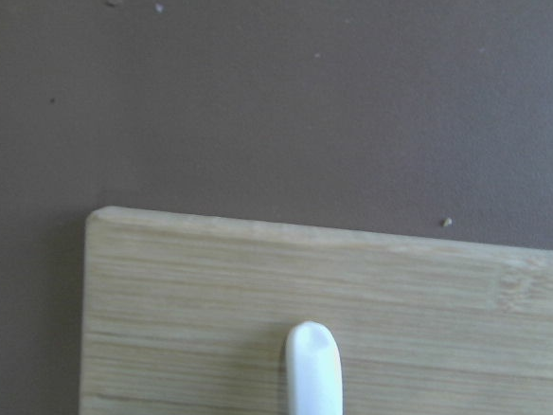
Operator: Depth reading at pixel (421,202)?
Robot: The depth is 15.9 centimeters.
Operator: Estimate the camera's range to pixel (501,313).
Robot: Maybe 14.8 centimeters.
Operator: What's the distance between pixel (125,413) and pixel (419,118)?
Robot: ~14.6 centimeters
